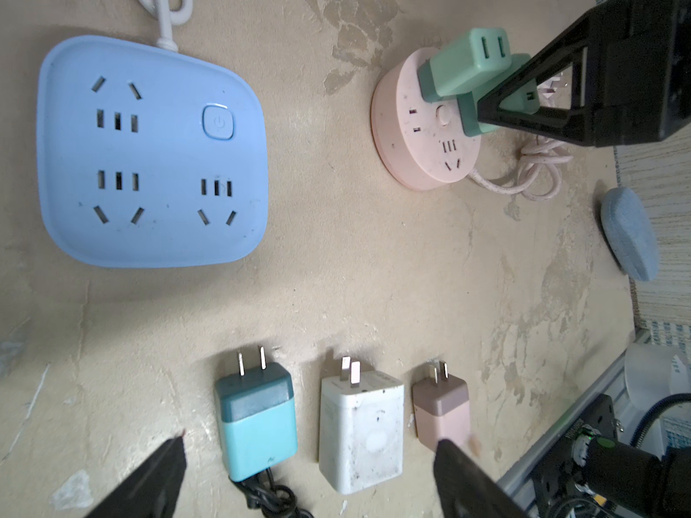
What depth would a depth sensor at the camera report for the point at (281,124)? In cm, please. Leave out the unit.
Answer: 17.7
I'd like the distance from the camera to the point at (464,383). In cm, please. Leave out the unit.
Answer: 26.4
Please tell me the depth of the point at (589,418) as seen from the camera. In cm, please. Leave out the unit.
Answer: 42.5
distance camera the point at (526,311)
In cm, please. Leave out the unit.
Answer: 35.3
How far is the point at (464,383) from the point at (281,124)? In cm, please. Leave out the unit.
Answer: 24.4
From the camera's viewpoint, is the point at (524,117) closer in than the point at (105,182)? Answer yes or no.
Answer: No.
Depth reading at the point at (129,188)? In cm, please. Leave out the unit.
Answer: 10.9
